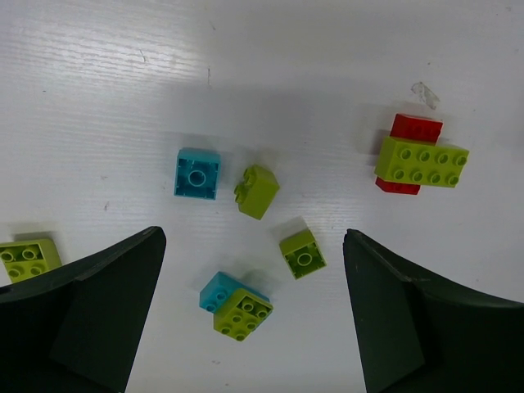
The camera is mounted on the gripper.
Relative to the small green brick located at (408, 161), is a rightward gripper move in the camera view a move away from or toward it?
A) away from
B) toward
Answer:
B) toward
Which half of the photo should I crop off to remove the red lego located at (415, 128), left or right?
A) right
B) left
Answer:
A) right
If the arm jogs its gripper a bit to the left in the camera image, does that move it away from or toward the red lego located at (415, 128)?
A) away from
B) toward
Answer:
A) away from
